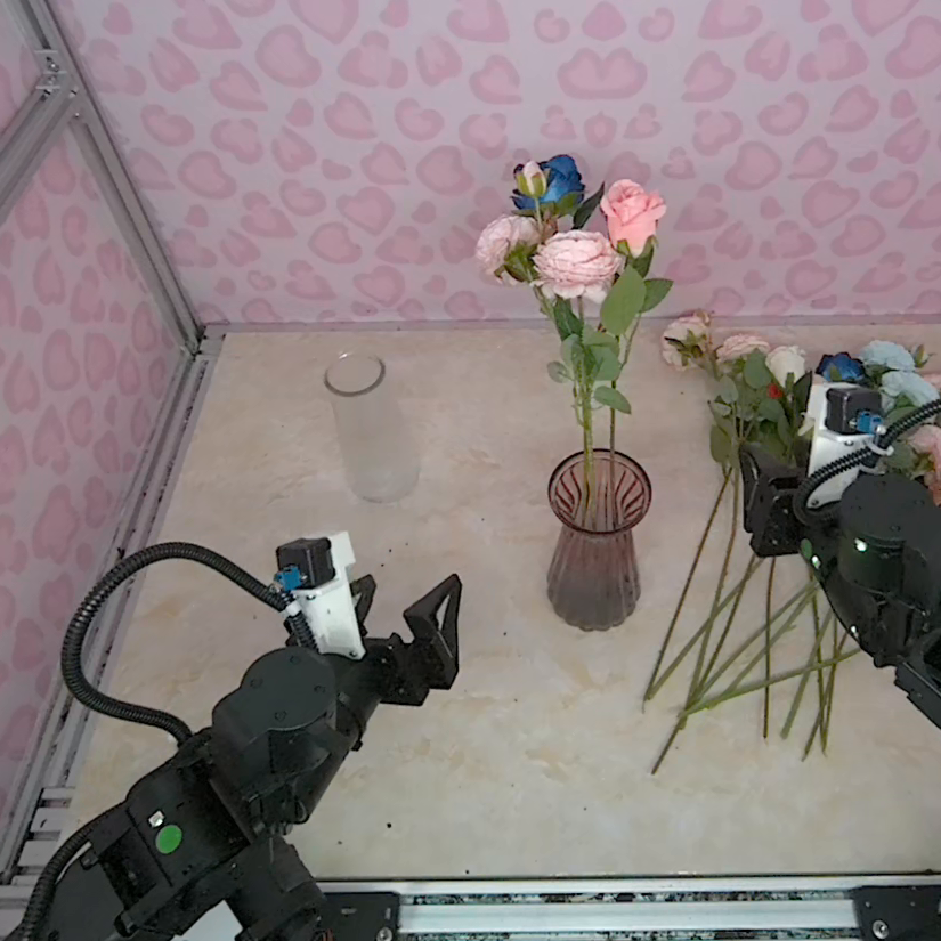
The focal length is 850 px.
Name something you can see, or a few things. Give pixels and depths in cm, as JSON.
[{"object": "pink peony stem in vase", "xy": [565, 265], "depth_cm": 72.0}, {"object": "tall clear ribbed glass vase", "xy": [358, 374], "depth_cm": 91.8}, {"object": "pink rose bud spray", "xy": [690, 340], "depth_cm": 116.7}, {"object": "pink ribbed glass vase", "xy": [599, 495], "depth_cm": 84.8}]
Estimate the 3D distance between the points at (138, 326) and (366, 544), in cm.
45.2
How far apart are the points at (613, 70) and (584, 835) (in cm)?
81.3
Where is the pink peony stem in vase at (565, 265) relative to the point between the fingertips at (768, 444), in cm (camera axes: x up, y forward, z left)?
15.2, -1.8, 17.6
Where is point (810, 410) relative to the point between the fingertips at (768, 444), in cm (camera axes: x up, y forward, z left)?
3.1, -9.6, -0.7
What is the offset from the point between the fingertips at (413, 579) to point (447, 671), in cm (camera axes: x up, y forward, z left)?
-5.1, -7.9, -3.8
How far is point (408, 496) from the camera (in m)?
1.05
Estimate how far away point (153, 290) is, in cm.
118.0
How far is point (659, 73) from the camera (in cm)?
98.8
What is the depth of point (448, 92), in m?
1.00
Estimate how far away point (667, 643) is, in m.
0.92
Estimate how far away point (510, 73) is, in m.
0.99
